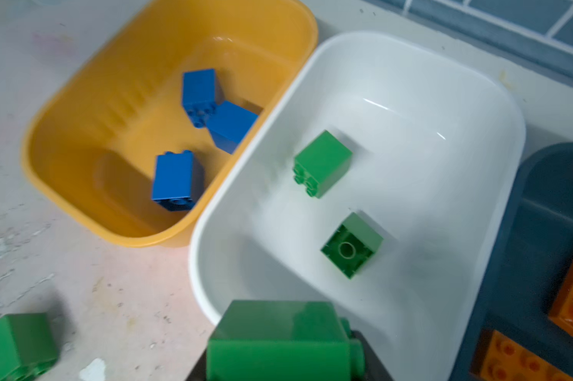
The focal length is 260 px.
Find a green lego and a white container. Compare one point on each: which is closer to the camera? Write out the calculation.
Green lego: at (283, 355), depth: about 6.8 cm
White container: at (447, 196), depth: about 23.3 cm
Depths: 6.8 < 23.3
Answer: green lego
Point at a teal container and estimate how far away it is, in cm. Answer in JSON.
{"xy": [566, 196], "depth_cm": 20.4}
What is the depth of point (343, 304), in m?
0.207
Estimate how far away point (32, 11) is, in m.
0.353
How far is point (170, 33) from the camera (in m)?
0.266
